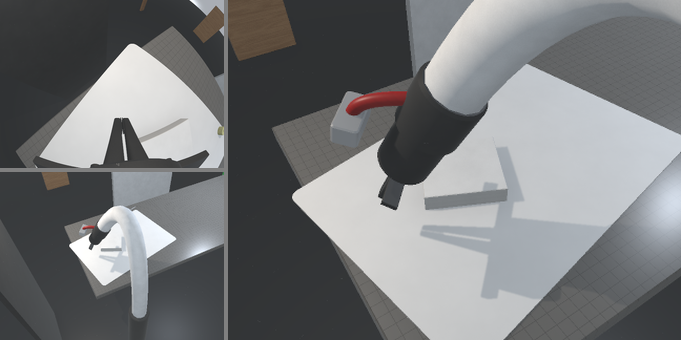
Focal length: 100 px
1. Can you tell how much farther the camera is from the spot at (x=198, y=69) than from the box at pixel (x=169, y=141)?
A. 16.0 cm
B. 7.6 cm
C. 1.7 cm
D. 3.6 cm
B
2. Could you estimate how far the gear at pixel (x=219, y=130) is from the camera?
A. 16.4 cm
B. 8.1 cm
A
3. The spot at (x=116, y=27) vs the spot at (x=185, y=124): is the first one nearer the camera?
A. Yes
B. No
B
